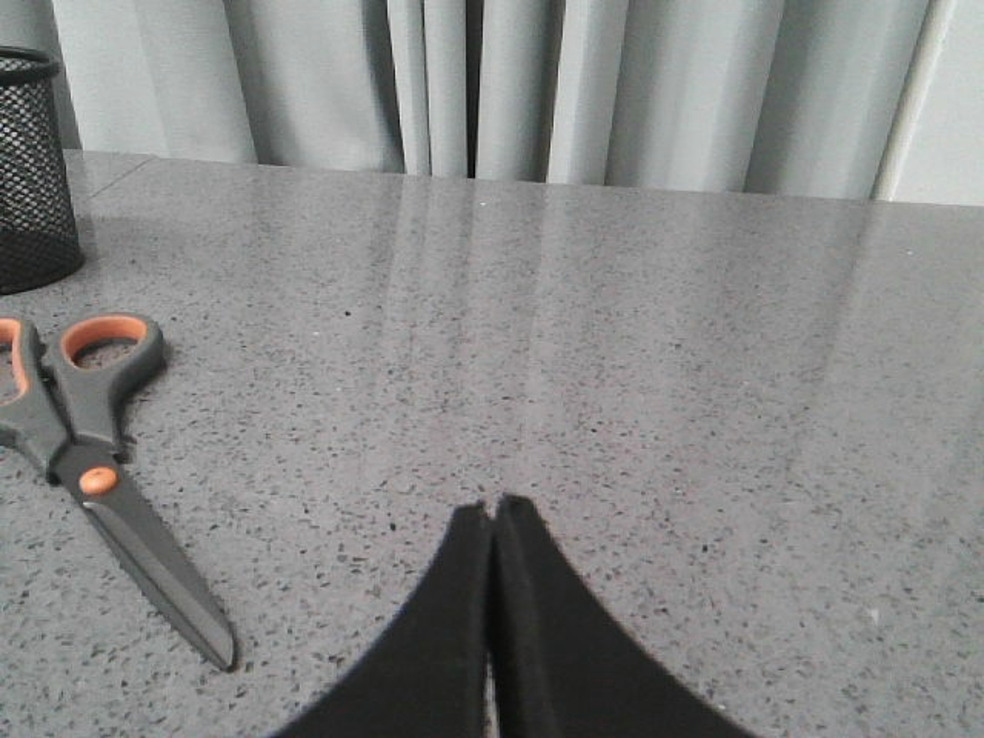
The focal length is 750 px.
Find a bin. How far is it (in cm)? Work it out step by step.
Location: (29, 168)
Edge pixels: (41, 53), (41, 286)
Span in the image = 286 − 53 = 233 px
Actual span ≈ 11.3 cm
Depth = focal length × actual span ÷ span in the image = 750 × 11.3 ÷ 233 = 36.4 cm
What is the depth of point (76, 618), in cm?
18.9
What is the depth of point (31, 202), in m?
0.348
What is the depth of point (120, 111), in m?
0.562
